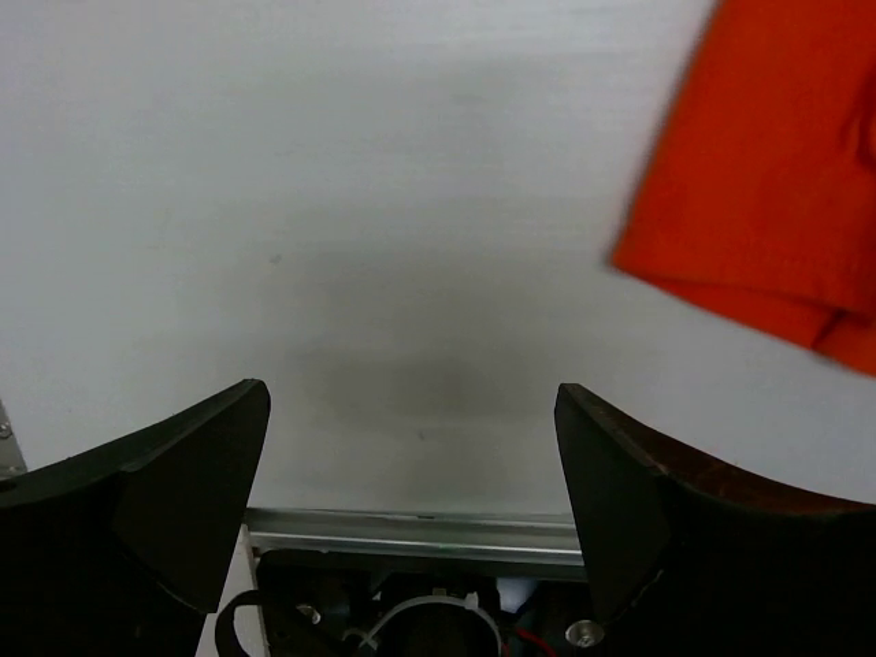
Check the distance from my fingertips to the orange cloth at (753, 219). Use inches. Round it. Answer in JSON.
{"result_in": 6}
